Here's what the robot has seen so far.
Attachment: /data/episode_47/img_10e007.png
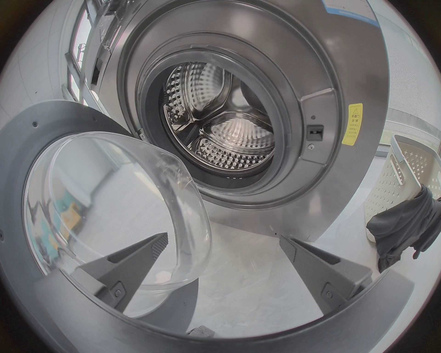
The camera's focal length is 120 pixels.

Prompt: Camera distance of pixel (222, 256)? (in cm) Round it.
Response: 47 cm or so.

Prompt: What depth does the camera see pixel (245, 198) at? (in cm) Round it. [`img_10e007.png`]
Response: Its depth is about 31 cm.

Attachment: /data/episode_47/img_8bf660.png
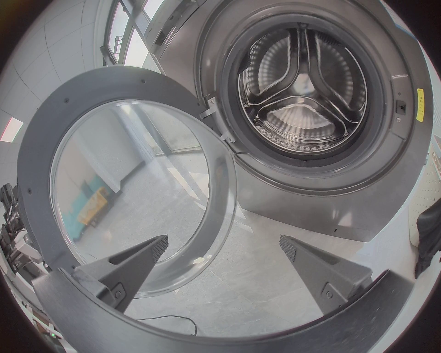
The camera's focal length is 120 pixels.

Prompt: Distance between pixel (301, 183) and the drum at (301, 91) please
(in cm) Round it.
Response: It's about 33 cm.

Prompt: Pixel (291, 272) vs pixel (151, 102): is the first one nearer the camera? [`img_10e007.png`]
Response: nope

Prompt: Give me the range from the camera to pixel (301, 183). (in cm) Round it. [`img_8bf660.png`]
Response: That's 27 cm.

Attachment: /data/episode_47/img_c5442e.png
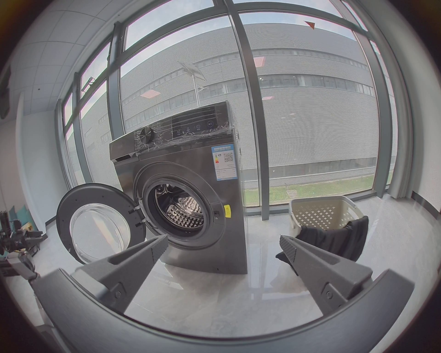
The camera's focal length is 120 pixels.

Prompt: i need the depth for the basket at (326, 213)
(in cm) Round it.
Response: 56 cm, roughly.

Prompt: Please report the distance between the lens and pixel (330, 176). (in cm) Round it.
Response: Around 88 cm.

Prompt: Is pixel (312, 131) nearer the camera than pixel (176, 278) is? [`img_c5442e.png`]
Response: nope

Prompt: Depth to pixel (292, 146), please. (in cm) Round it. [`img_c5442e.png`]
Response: Estimated at 88 cm.

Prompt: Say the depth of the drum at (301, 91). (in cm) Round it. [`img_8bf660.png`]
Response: The depth is 32 cm.

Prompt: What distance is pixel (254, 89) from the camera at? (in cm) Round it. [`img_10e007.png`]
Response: It's 12 cm away.

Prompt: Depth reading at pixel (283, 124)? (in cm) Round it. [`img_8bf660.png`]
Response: Close to 45 cm.

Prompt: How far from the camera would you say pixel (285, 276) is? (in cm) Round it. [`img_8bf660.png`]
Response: 30 cm, roughly.

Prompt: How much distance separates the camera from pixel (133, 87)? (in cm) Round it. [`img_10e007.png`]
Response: Somewhere near 16 cm.

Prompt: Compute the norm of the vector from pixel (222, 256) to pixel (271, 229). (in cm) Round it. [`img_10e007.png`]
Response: About 25 cm, straight-line.

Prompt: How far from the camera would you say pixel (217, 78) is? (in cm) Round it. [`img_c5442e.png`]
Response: Somewhere near 80 cm.

